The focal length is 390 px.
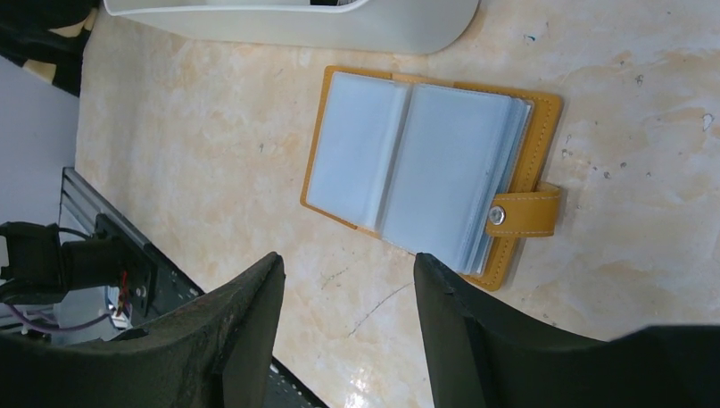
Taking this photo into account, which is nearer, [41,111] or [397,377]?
[397,377]

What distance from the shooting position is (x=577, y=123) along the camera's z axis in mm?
181

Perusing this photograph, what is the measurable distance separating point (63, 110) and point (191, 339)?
0.81 meters

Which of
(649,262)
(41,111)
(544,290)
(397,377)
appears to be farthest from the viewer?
(41,111)

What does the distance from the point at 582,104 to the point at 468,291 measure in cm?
13.0

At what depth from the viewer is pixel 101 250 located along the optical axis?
1.613 feet

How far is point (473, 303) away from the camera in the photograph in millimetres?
92

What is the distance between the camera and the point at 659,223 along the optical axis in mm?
162

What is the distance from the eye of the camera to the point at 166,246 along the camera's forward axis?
0.45 meters

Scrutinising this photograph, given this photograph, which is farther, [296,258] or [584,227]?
[296,258]

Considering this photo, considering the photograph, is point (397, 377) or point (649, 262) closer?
point (649, 262)

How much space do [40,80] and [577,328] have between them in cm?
83.2

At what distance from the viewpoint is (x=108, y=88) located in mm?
564

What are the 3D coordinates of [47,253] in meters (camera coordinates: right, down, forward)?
(-0.364, 0.058, 0.445)

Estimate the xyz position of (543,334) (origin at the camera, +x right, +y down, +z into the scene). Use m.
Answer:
(0.034, 0.024, 0.070)

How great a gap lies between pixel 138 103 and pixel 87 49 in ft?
0.76

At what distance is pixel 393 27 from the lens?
7.43 inches

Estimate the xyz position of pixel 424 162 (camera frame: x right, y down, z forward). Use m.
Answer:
(0.036, -0.024, 0.219)

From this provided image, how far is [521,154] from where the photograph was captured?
19.1 cm

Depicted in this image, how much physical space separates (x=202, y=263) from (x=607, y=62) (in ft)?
1.25

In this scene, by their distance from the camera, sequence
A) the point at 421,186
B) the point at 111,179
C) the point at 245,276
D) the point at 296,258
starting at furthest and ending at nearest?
the point at 111,179, the point at 296,258, the point at 421,186, the point at 245,276

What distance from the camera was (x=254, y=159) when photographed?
341 mm

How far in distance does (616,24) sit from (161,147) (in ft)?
1.49
